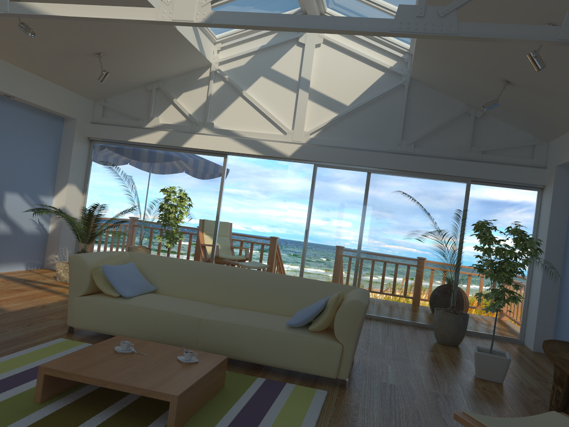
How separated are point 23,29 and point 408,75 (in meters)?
4.54

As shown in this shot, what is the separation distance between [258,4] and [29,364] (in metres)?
5.08

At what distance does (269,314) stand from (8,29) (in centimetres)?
402

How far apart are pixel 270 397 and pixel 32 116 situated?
531cm

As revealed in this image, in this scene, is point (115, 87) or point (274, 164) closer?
point (115, 87)

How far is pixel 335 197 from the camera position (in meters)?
6.71

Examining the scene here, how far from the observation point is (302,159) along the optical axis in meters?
6.78

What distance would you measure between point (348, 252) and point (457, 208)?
152 centimetres

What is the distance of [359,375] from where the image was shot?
3922 mm

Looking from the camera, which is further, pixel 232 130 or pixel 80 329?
pixel 232 130

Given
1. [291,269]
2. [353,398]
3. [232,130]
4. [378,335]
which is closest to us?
[353,398]

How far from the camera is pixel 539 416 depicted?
2264 millimetres

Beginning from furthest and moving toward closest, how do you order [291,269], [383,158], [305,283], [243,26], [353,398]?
[291,269] > [383,158] > [305,283] > [353,398] > [243,26]

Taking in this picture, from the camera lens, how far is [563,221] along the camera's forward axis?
579 cm

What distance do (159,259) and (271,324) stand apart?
1.48m

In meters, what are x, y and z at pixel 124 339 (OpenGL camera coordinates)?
(-1.08, -0.85, -3.31)

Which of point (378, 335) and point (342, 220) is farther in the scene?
point (342, 220)

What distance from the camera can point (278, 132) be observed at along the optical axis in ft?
22.7

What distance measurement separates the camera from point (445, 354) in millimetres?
5045

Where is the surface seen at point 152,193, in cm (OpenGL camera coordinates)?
(-196, 29, -730)

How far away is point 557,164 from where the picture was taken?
5.80 m

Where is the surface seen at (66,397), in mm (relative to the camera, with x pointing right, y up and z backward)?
(-1209, -1020, -2738)

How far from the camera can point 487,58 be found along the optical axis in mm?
4831
